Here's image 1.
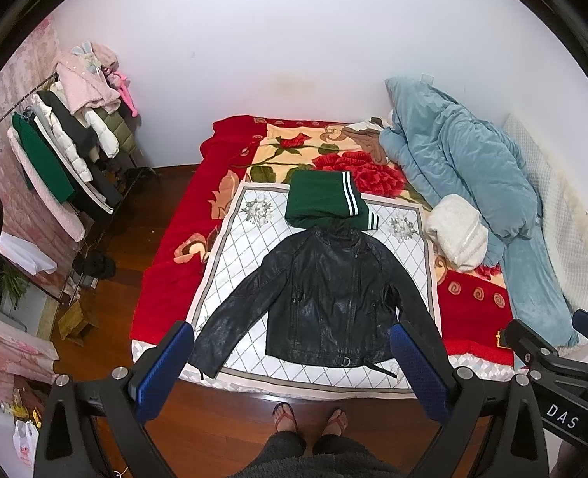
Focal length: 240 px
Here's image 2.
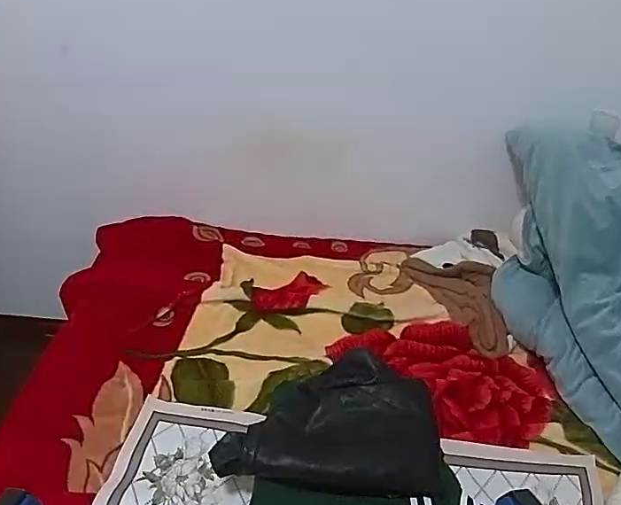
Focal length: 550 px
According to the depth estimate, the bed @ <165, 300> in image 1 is 70.7 centimetres from the camera.
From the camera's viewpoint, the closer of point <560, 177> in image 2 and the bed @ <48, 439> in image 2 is the bed @ <48, 439> in image 2.
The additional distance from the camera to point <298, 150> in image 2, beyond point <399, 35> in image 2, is 18.0 centimetres.
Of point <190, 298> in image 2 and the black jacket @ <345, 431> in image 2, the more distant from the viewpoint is point <190, 298> in image 2.
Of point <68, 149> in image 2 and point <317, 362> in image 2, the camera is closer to point <317, 362> in image 2.
